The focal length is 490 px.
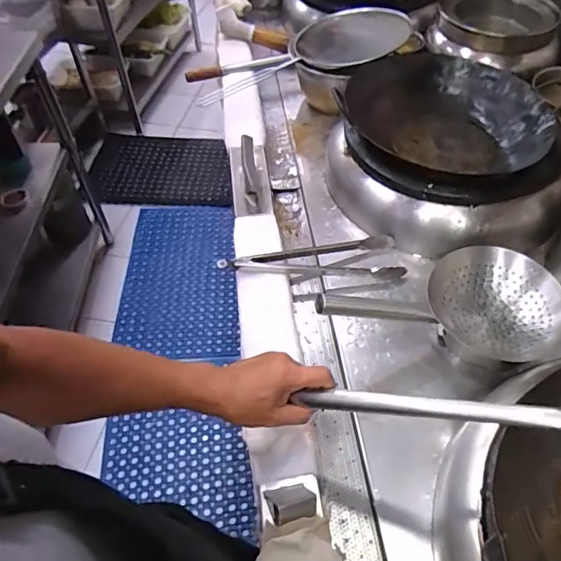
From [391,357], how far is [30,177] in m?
1.285

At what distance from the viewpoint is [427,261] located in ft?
3.158

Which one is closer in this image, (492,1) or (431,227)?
(431,227)

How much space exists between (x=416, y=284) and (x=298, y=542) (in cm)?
50.9

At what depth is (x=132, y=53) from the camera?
2625 millimetres

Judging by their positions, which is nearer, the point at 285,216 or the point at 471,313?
the point at 471,313

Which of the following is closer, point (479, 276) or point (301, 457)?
point (301, 457)

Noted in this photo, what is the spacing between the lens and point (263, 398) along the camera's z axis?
547mm

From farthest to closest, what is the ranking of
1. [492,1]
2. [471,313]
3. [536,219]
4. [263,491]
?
[492,1] > [536,219] > [471,313] > [263,491]

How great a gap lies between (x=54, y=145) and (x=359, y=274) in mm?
1261

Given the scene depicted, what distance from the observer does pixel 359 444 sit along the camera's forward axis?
759 mm

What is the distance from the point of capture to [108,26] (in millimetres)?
2232

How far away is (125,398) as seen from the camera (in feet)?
1.648

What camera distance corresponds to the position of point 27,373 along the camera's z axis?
455 mm

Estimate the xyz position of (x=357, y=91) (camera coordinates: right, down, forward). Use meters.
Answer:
(0.175, -0.427, 1.075)

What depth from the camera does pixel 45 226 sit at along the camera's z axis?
1.734 m

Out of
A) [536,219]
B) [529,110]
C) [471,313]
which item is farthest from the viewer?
[529,110]

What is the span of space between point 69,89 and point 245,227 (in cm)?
205.5

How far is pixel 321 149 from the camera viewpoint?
1.207m

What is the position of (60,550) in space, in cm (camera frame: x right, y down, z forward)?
(-9.7, 12.1, 23.4)

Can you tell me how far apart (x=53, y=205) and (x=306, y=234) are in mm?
1062

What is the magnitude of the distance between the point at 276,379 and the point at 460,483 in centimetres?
36.4

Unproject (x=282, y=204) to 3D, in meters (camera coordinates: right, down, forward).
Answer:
(0.008, -0.174, 1.111)
